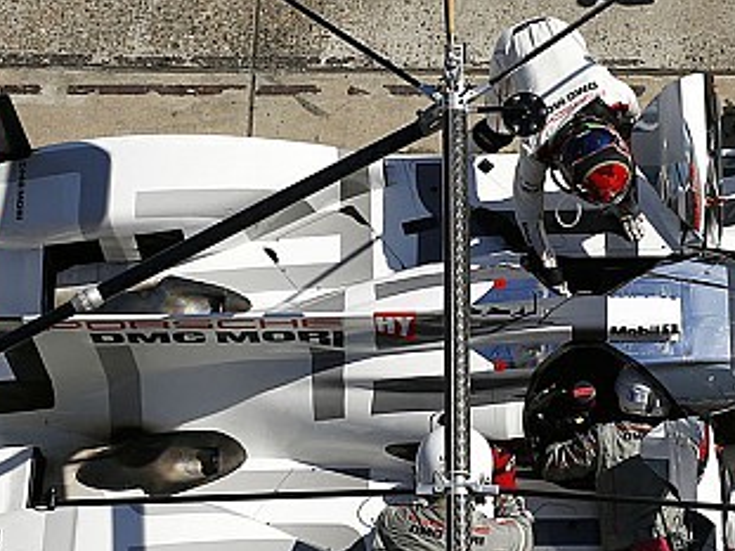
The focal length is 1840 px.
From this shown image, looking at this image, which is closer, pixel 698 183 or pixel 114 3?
pixel 698 183

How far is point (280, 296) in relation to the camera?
7.17 meters

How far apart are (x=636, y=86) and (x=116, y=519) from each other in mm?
3589

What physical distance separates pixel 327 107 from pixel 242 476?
2.54 m

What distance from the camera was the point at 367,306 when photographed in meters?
6.99

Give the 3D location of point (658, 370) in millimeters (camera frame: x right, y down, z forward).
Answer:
(1103, 358, 6931)

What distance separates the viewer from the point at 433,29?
9.22 meters

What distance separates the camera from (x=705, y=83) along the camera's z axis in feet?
24.1

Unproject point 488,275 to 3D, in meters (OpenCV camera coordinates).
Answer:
(0.46, 0.00, 7.09)

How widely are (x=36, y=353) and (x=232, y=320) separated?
747mm

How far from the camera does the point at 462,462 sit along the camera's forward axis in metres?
5.24

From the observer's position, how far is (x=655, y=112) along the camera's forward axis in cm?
747

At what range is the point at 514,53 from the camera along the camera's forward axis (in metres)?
7.40

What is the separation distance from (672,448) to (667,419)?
11 centimetres

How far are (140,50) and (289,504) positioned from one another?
3150 mm

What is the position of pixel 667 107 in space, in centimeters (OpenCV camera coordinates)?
(121, -68, 738)

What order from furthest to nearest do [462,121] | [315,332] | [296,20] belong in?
[296,20] > [315,332] > [462,121]

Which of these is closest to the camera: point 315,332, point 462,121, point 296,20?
point 462,121

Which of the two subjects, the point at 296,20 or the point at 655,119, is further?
the point at 296,20

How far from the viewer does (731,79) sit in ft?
29.7

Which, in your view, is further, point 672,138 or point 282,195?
point 672,138

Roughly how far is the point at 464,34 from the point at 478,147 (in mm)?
2199

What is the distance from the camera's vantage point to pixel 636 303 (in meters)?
6.94
